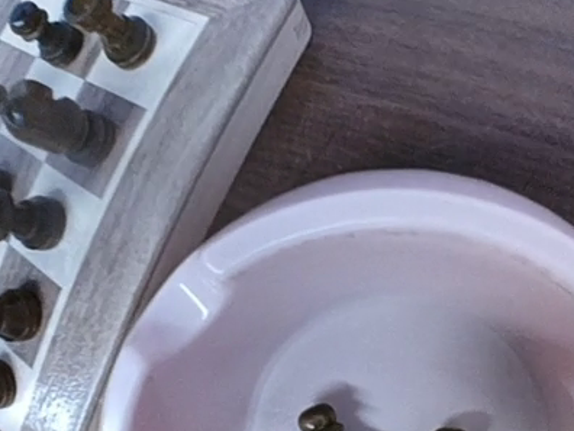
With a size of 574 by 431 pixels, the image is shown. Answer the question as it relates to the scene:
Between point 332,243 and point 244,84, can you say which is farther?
point 244,84

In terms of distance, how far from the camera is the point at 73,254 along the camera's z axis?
0.469 ft

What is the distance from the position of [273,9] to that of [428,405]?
124mm

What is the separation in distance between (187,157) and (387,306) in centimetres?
7.1

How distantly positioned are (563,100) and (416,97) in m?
0.048

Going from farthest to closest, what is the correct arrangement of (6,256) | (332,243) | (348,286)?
(6,256) > (348,286) > (332,243)

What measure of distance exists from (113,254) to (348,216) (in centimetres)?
7.7

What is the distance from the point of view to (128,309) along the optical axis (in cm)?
13.6

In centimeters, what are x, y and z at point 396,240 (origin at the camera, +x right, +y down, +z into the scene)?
(2.3, 0.5, 10.1)

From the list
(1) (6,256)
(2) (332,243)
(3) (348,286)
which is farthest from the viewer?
(1) (6,256)

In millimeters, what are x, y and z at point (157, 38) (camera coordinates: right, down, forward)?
(-42, -56, 147)

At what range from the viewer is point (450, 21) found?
14.8 cm

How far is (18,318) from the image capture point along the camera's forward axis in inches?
5.33

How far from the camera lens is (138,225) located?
13.8 centimetres

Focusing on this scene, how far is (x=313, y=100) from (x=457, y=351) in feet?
0.293

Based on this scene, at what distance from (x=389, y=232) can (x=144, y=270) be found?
0.240ft

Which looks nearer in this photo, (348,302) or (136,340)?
(136,340)

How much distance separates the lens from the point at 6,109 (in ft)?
0.367

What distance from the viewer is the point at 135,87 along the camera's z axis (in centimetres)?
14.6

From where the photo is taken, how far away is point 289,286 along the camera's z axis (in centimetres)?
11.8

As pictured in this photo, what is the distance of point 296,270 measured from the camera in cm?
11.3

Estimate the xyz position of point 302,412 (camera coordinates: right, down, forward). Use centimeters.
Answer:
(0.4, 5.7, 13.4)

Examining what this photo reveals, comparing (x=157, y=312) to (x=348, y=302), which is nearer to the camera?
(x=157, y=312)
